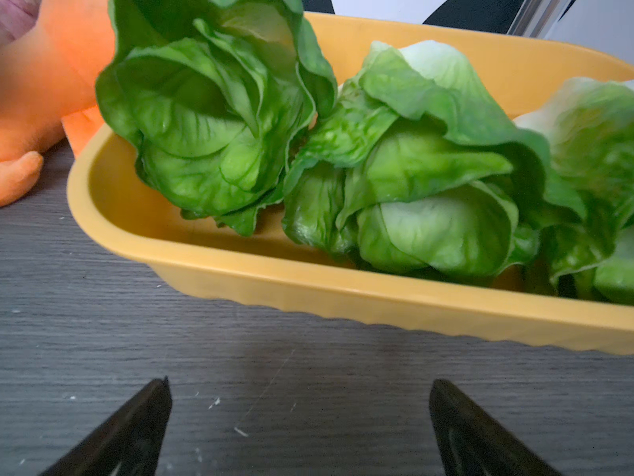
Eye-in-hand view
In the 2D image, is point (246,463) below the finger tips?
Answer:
Yes.
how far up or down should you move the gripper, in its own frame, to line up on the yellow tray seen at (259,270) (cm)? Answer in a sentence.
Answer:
For the arm to point straight at the yellow tray seen at (259,270), its up/down shift in the tool frame is 4 cm up.
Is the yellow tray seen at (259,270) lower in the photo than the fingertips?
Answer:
No.
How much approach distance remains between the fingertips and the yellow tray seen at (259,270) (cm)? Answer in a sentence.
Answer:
The forward distance from the fingertips along the gripper's pointing direction to the yellow tray seen at (259,270) is 2 cm.
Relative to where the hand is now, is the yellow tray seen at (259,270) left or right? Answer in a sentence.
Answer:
To grasp the yellow tray seen at (259,270), the jaws have to slide left.
